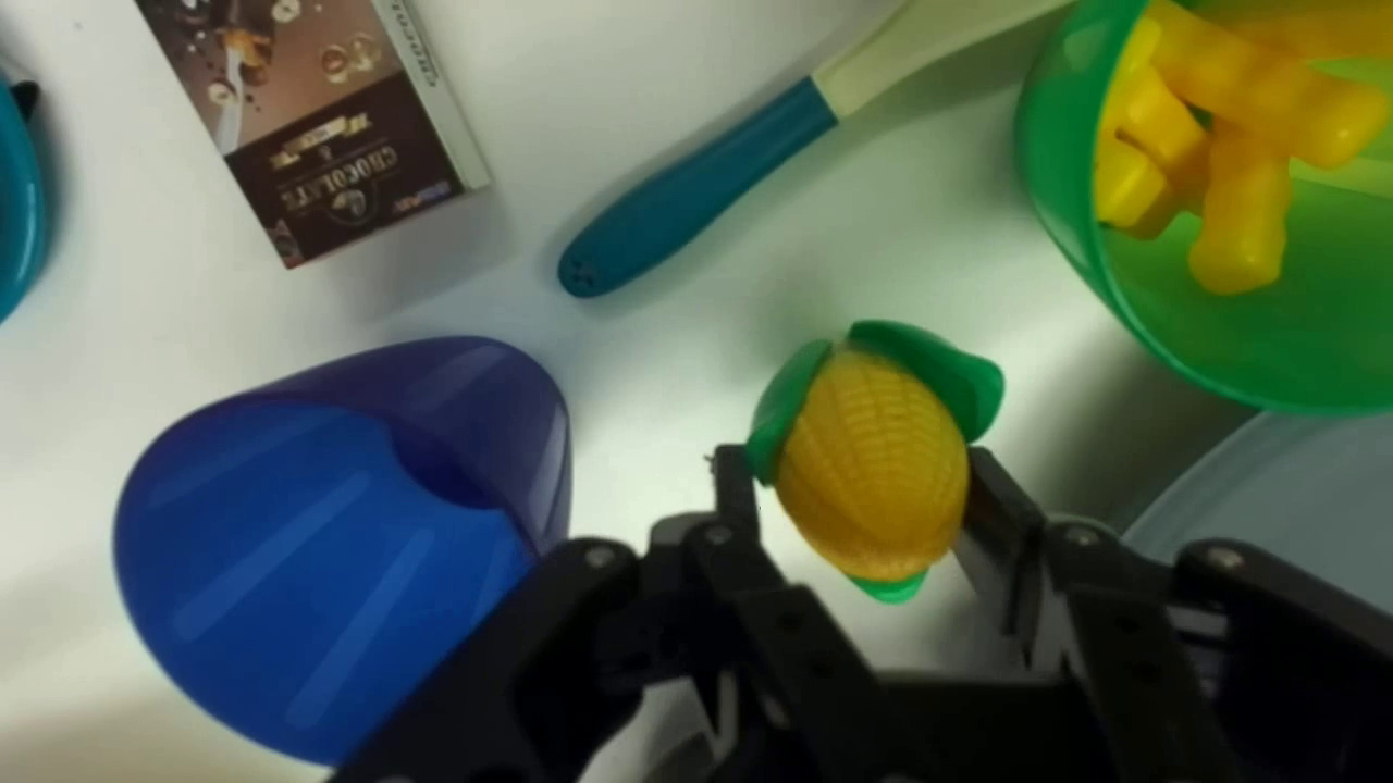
From the lens, the green cup at (1284, 346) is about 13cm away.
From the lens, the toy corn at (877, 404) is about 15cm away.
Edge to edge, the toy corn at (877, 404) spans 5cm.
